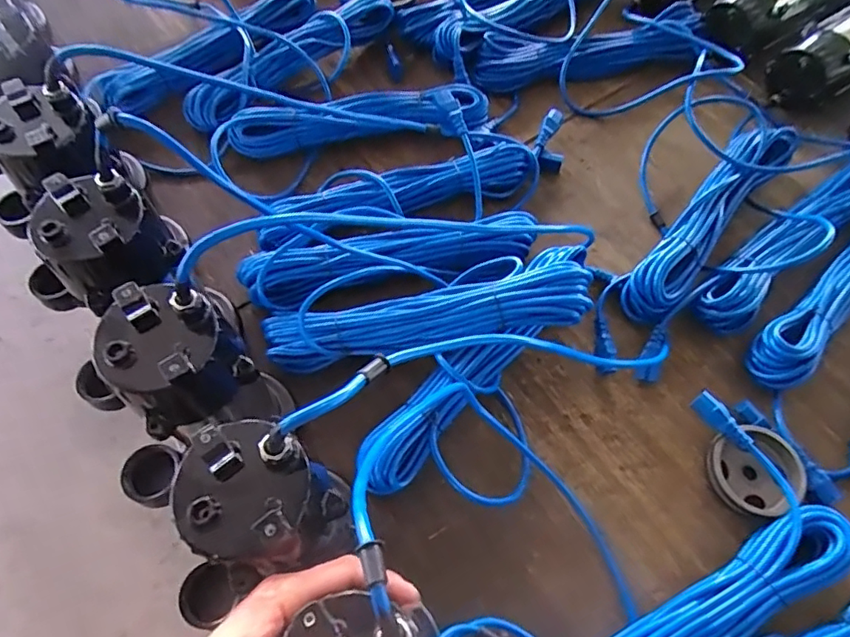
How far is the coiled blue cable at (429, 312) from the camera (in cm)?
58.6
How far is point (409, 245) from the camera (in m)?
0.61
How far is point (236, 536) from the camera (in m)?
0.31
